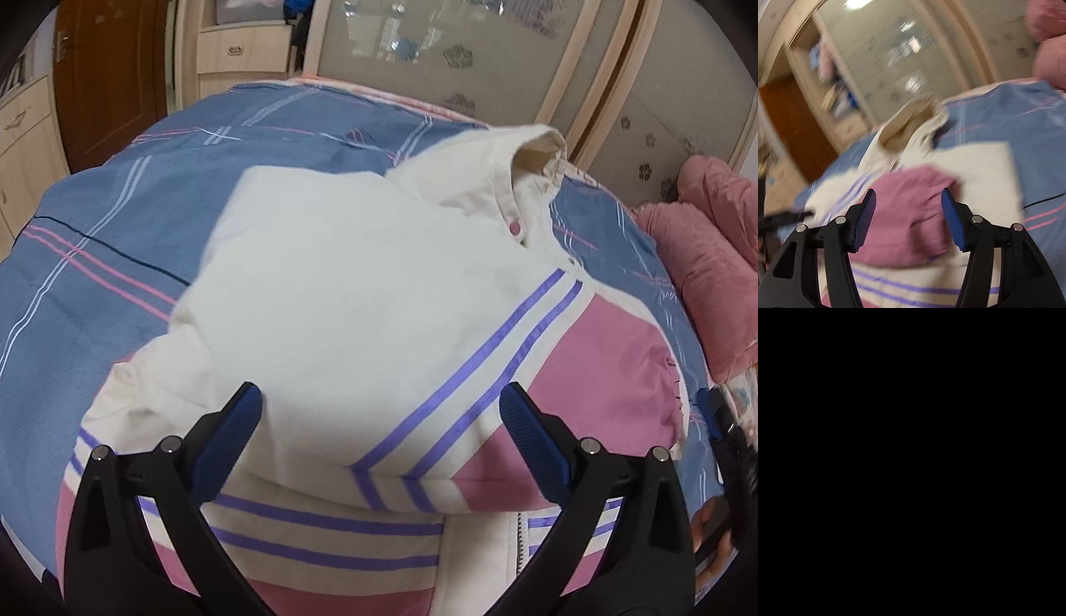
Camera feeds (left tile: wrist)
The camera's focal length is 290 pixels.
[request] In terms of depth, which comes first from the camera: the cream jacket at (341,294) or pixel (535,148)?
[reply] cream jacket at (341,294)
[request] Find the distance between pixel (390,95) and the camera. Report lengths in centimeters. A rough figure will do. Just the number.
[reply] 66
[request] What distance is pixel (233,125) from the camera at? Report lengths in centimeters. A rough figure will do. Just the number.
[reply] 36
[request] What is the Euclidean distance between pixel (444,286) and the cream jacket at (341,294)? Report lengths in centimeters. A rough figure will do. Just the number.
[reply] 6
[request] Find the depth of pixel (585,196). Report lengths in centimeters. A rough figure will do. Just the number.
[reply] 57
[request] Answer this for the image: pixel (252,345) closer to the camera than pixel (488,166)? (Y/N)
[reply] Y
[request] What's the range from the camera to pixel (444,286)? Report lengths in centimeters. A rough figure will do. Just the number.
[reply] 16
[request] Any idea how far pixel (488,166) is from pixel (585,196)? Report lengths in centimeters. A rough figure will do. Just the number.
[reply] 54
